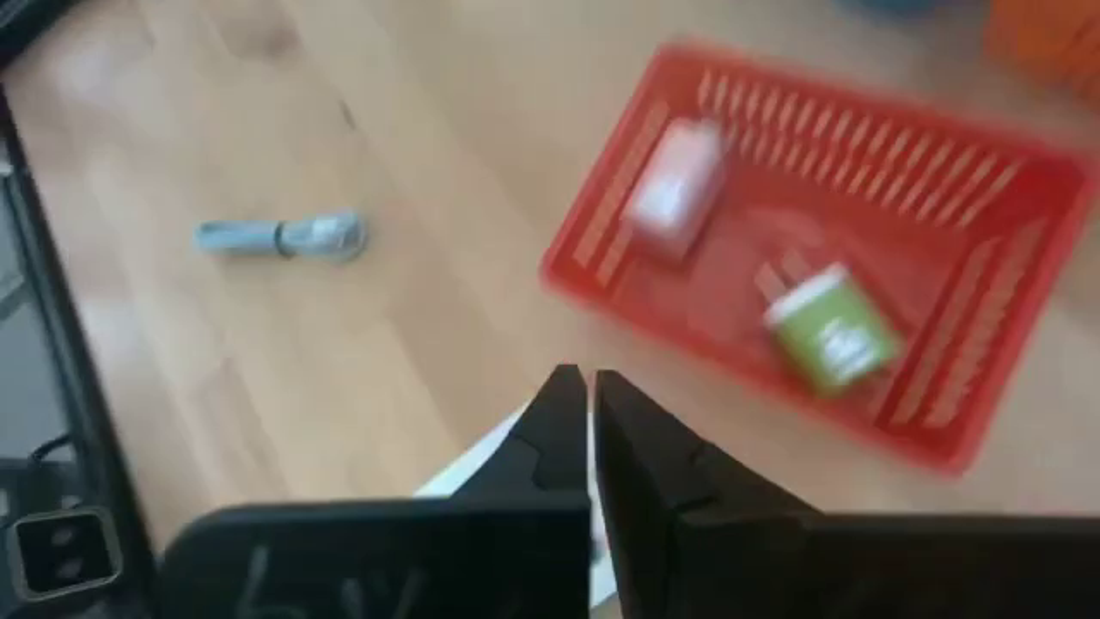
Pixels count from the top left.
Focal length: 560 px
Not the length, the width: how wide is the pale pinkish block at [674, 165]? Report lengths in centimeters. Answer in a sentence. From the image, the width of the pale pinkish block at [674, 165] is estimated at 3.3 cm.
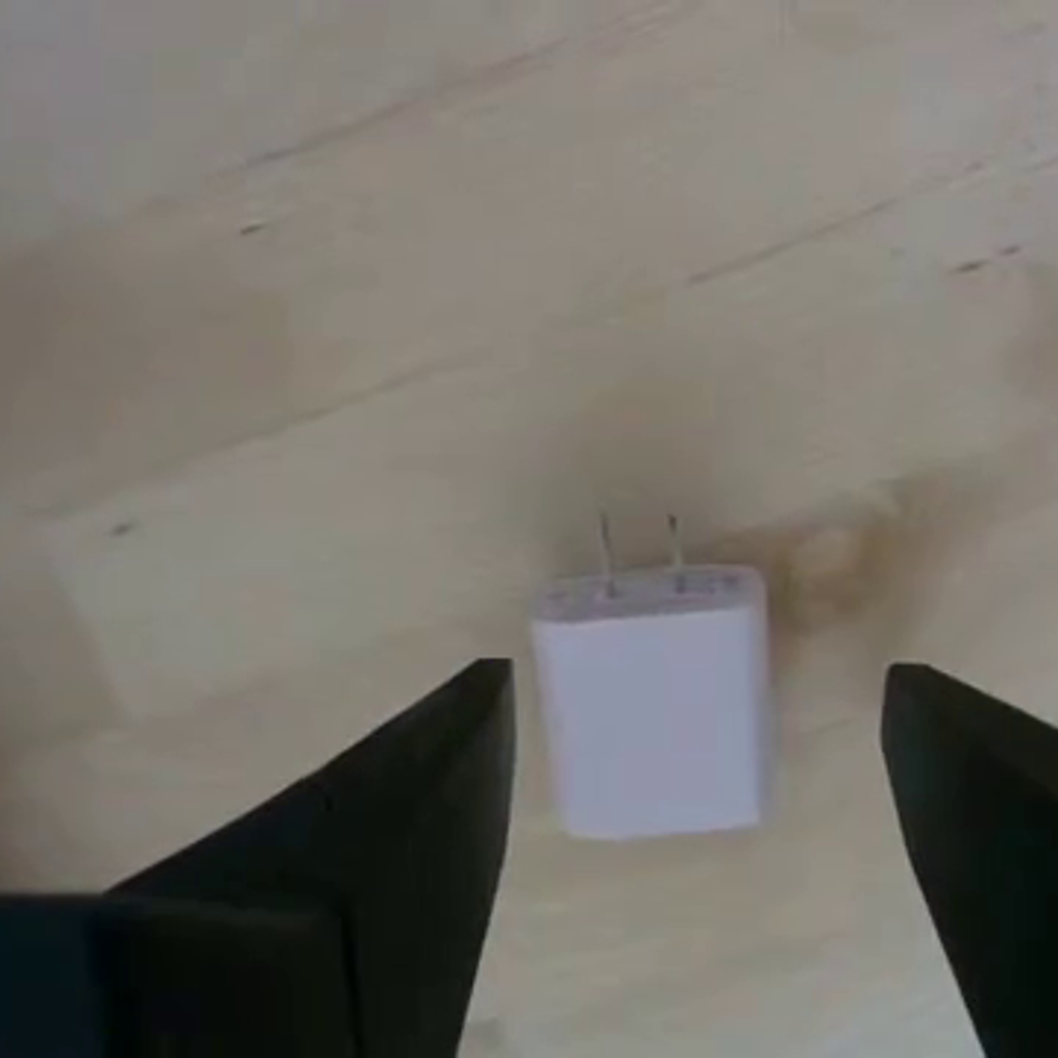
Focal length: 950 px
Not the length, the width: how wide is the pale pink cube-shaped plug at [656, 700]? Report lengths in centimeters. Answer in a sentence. From the image, the width of the pale pink cube-shaped plug at [656, 700] is estimated at 4.1 cm.
